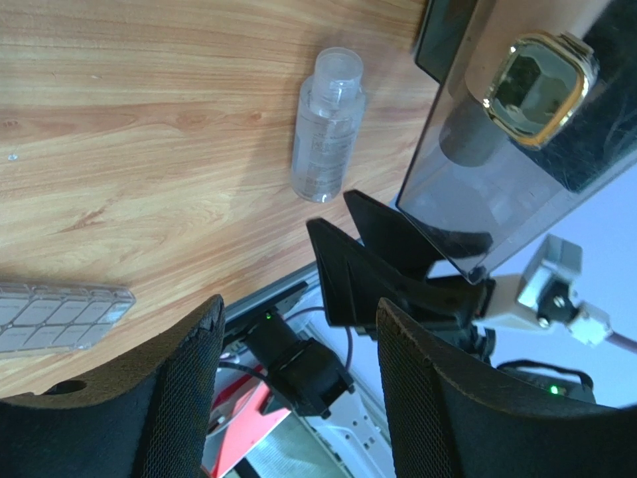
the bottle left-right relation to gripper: right
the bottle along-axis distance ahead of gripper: 14.7 cm
